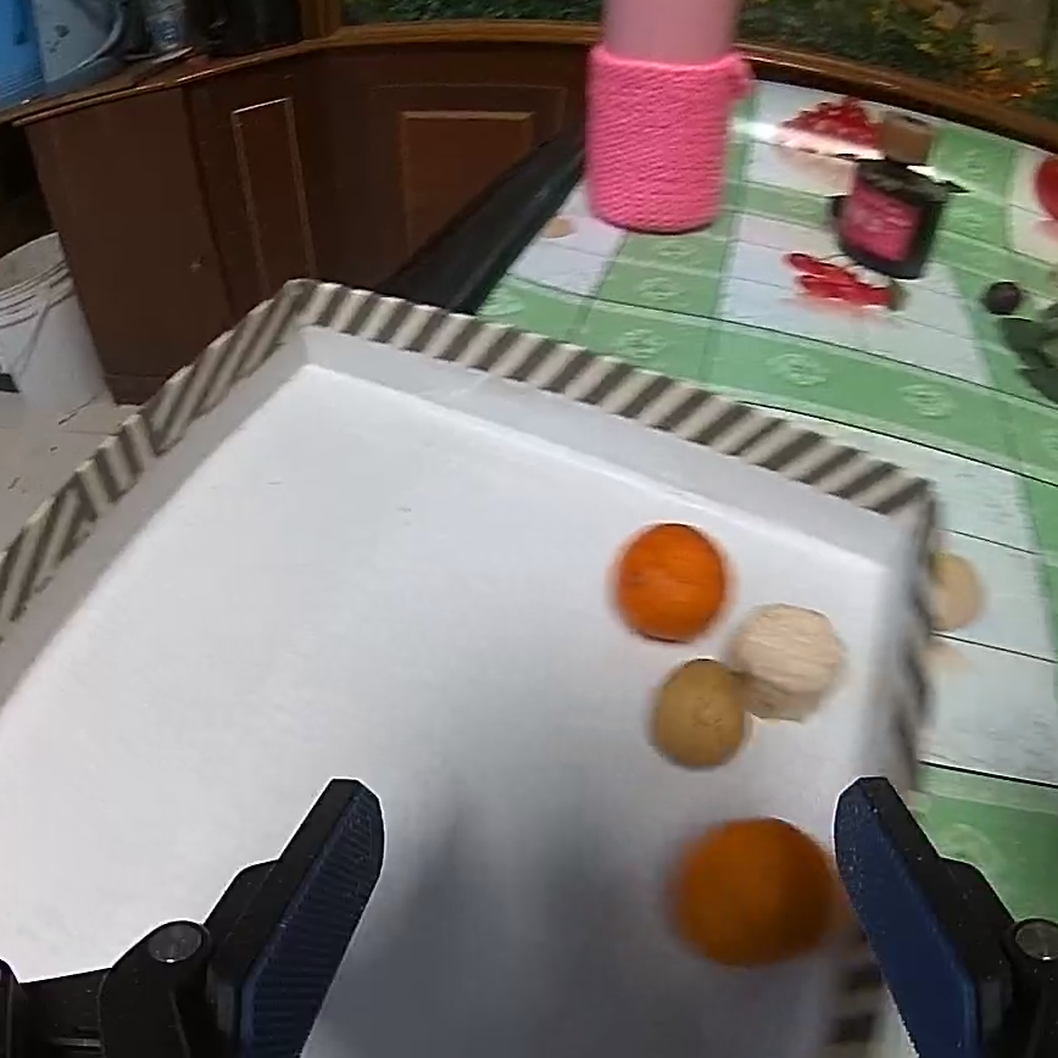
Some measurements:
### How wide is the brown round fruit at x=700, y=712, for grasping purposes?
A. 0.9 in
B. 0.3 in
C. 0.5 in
A. 0.9 in

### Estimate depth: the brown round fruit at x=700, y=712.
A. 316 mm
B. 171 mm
B. 171 mm

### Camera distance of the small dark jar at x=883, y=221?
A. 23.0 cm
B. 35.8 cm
B. 35.8 cm

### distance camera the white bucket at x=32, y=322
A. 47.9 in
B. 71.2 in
A. 47.9 in

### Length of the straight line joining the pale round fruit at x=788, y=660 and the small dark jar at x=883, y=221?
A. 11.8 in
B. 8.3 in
A. 11.8 in

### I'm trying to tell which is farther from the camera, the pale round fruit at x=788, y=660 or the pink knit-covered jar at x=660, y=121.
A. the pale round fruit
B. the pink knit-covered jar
B. the pink knit-covered jar

